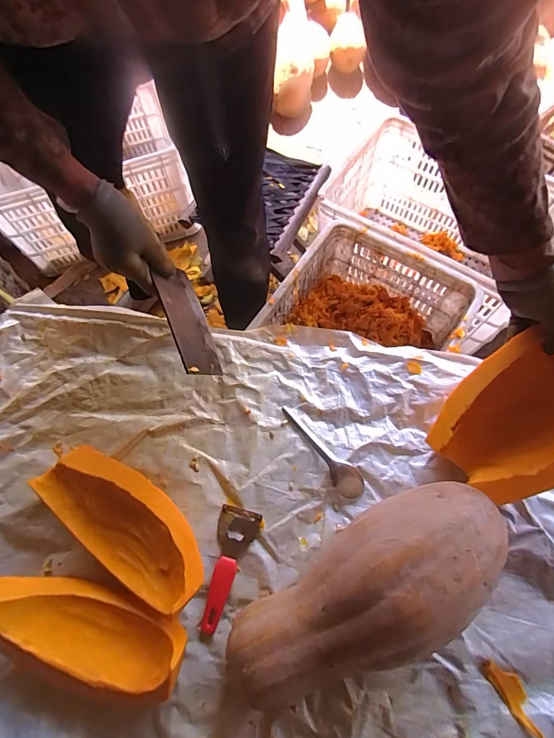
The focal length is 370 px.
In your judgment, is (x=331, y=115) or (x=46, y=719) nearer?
(x=46, y=719)

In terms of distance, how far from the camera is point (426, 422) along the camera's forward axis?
55.6cm

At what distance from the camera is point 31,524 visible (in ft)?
1.671

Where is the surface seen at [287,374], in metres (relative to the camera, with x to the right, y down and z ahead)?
(0.017, 0.009, 0.596)

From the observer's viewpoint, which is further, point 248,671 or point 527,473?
point 527,473

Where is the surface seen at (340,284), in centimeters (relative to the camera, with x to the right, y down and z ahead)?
(16.1, -21.5, 93.0)

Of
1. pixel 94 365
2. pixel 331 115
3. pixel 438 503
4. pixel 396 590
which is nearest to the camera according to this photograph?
pixel 396 590

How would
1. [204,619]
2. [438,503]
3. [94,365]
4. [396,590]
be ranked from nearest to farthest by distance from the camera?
1. [396,590]
2. [438,503]
3. [204,619]
4. [94,365]

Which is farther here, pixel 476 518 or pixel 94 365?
pixel 94 365

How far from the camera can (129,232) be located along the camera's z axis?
0.438m

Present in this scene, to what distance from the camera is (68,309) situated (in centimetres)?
63.1

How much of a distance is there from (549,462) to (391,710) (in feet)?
1.094

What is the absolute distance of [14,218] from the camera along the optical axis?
36.75 inches

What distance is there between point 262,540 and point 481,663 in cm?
29.5

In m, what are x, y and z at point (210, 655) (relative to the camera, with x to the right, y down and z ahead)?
(-0.081, 0.352, 0.451)

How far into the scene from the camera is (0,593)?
0.442m

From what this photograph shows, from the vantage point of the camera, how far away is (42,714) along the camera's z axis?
432 millimetres

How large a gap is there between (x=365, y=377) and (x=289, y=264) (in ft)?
2.099

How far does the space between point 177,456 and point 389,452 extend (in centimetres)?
31.7

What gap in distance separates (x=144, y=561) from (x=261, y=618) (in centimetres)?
16.8

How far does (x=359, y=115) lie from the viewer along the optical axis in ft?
4.510

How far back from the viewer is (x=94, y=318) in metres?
0.627

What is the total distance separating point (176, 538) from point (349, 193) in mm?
959
